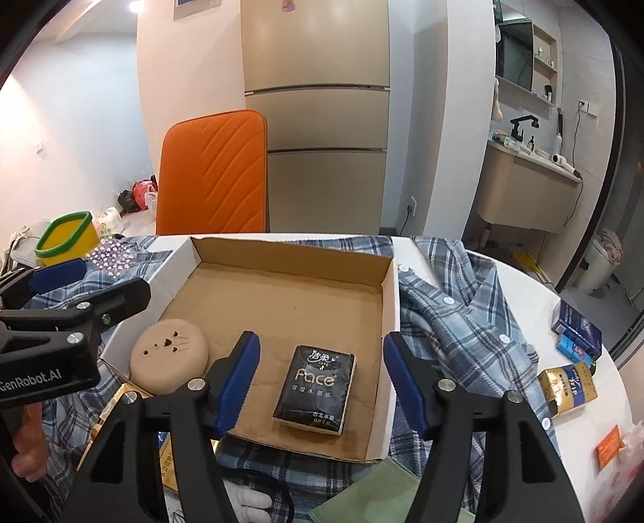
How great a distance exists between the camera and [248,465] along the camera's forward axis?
123 mm

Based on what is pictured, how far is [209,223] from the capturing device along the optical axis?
0.568 metres

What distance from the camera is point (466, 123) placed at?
768mm

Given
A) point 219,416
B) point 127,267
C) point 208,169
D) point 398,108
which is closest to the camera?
point 219,416

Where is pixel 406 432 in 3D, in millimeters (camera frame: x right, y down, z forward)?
(62, 117, 145)

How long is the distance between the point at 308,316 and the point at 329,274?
0.053m

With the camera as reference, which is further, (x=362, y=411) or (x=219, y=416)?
(x=362, y=411)

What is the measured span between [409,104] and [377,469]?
5.014ft

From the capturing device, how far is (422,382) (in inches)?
2.82

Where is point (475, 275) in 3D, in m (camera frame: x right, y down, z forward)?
(0.185, 0.005, 0.258)

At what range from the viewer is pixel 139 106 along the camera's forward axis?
6.011 feet

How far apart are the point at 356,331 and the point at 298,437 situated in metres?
0.109

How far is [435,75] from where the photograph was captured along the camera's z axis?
738 mm

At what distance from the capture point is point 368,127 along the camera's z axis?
2.546 ft

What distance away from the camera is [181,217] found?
0.578 metres

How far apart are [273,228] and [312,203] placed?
0.699 feet

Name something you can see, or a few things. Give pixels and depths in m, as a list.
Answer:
- black tissue pack (316, 390): 0.160 m
- round beige puff (169, 358): 0.175 m

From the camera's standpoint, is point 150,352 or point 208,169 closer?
point 150,352
